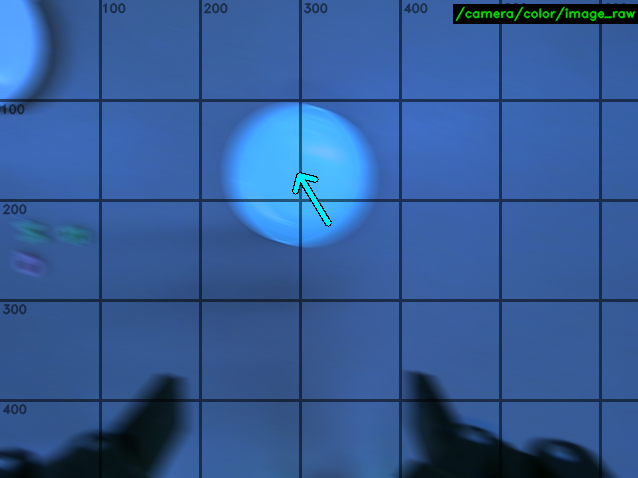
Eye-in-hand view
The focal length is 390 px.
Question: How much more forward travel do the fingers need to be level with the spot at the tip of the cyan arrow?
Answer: 421 millimetres

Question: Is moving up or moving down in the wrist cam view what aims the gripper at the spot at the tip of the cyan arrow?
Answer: up

